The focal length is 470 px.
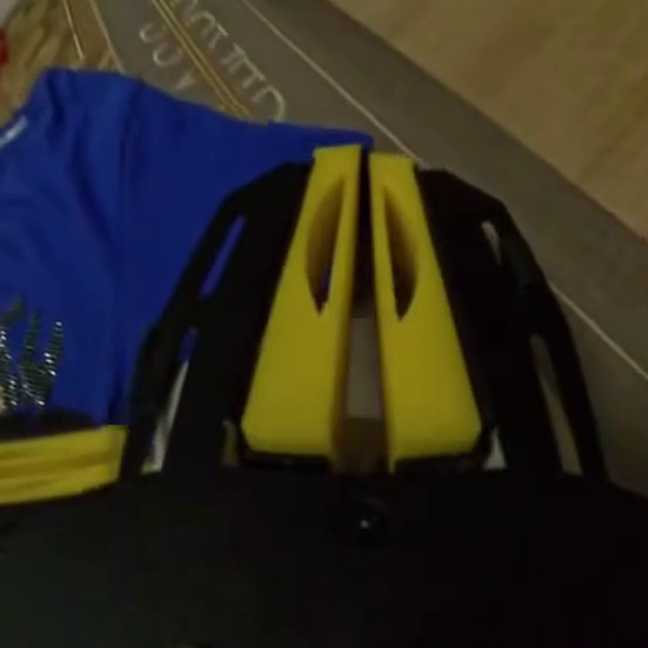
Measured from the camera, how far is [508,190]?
0.222 metres

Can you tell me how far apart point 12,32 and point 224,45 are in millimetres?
530

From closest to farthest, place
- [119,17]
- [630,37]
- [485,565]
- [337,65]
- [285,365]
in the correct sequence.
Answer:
[485,565], [285,365], [337,65], [119,17], [630,37]

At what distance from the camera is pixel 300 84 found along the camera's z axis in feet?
0.942

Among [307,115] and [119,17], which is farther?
[119,17]

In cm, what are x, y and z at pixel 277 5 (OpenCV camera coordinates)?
(-4.3, -24.7, 31.3)

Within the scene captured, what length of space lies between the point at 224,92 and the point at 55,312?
0.734ft

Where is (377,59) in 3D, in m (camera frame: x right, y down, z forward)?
(0.033, -0.168, 0.267)

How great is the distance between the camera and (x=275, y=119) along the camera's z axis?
0.960 feet

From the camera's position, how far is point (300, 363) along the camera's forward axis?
2.97 inches

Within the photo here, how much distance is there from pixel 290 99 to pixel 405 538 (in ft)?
0.968

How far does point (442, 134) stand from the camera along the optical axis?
0.782 feet

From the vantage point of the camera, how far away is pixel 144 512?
57 millimetres

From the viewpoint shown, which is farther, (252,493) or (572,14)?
(572,14)

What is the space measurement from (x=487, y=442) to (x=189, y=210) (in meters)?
0.277

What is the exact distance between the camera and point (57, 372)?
346 millimetres

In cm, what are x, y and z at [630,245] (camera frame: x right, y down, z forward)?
(14.5, -2.9, 19.2)

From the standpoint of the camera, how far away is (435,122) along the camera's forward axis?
0.242 m

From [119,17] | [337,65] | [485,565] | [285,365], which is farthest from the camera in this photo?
[119,17]

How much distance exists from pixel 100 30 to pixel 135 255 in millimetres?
309

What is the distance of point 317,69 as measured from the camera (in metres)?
0.283

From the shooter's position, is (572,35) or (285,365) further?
(572,35)

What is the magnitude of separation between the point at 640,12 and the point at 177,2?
2.512 ft
